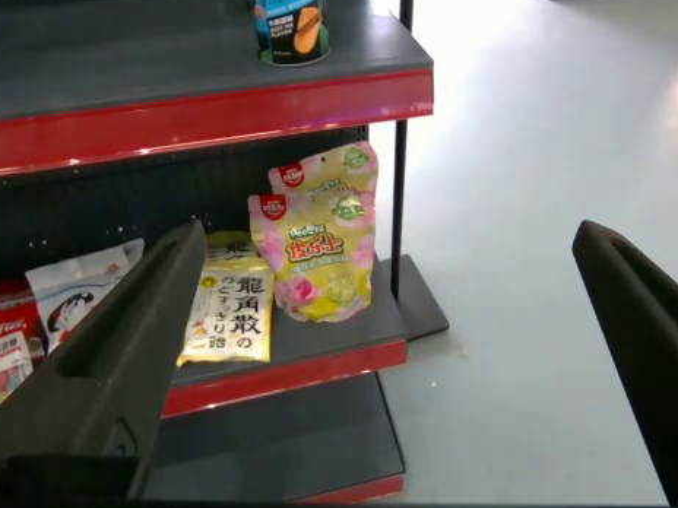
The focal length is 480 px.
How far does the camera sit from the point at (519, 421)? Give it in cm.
119.4 centimetres from the camera.
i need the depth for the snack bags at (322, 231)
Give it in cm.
66.4 centimetres, roughly.
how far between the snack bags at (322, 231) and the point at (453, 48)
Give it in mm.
Roughly 2333 millimetres.
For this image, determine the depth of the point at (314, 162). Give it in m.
Close to 0.700 metres.
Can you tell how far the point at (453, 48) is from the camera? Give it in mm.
The camera is 2618 millimetres from the point at (453, 48).
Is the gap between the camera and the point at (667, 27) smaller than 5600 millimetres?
yes
